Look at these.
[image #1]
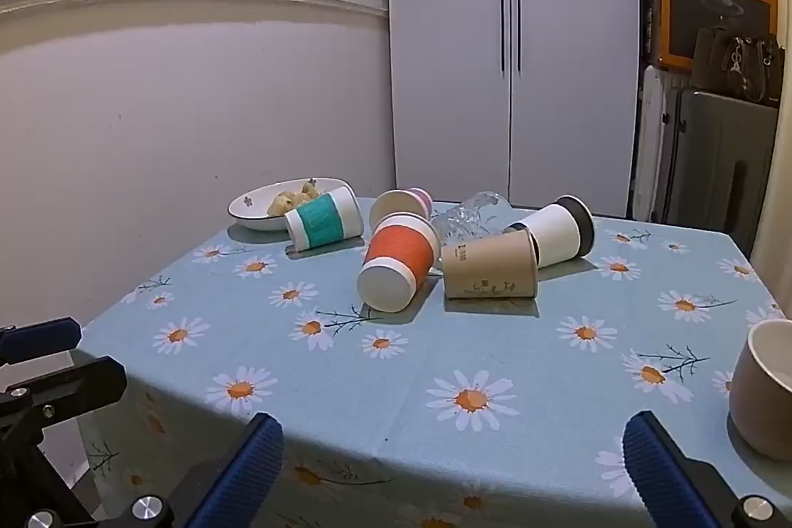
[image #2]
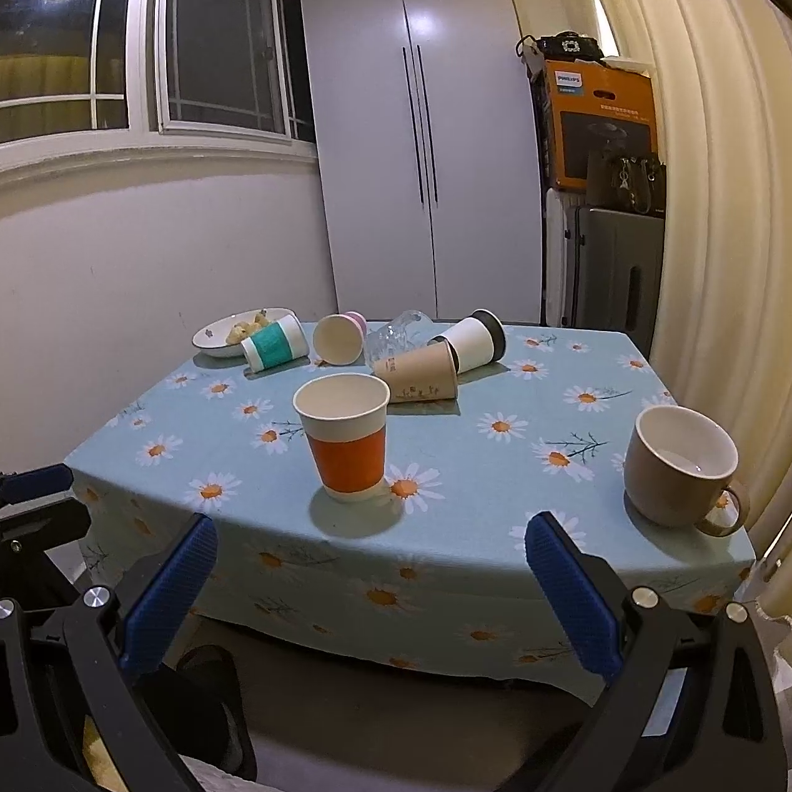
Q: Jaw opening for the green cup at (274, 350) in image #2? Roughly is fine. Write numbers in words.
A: sixty-four millimetres
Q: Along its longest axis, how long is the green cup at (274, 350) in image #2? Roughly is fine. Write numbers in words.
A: ninety-six millimetres
